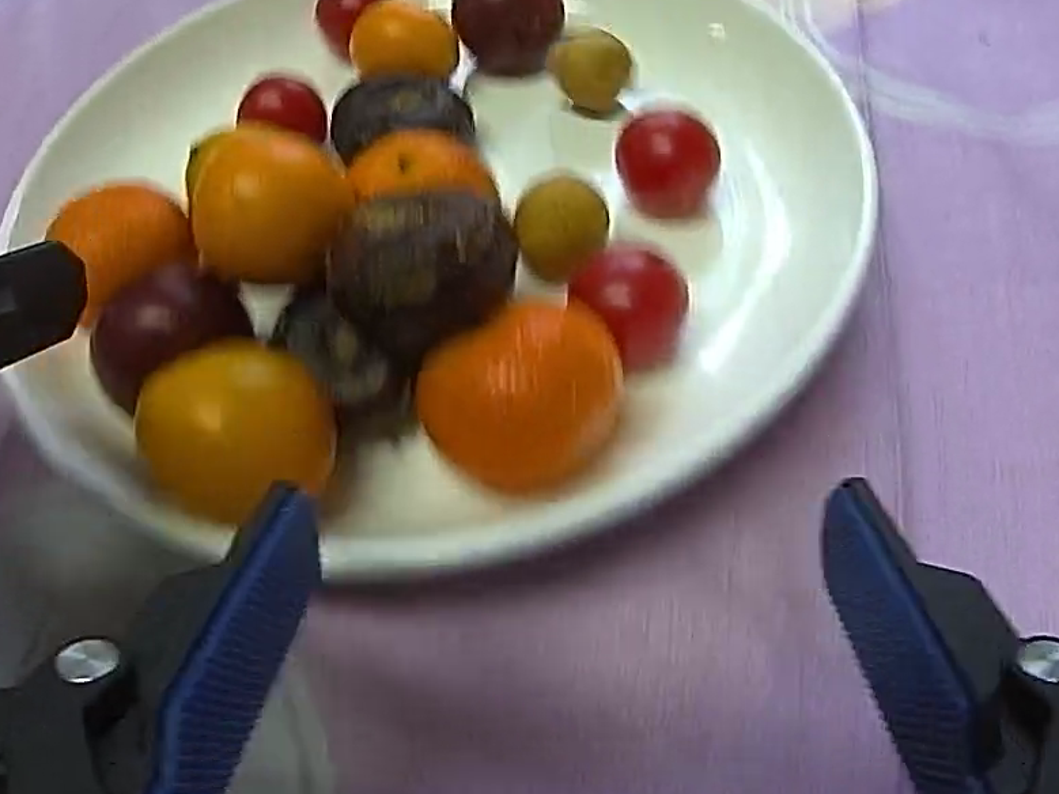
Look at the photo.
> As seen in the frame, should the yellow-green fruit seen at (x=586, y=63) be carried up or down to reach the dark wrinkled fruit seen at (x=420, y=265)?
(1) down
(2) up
1
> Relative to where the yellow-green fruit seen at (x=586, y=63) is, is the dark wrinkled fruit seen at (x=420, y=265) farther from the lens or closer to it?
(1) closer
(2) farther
1
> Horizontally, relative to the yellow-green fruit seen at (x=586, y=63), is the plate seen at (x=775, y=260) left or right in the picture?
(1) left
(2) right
2
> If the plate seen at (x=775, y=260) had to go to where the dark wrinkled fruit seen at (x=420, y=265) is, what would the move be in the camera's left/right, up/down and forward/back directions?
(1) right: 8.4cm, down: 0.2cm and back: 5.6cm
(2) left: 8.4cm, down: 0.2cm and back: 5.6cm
2
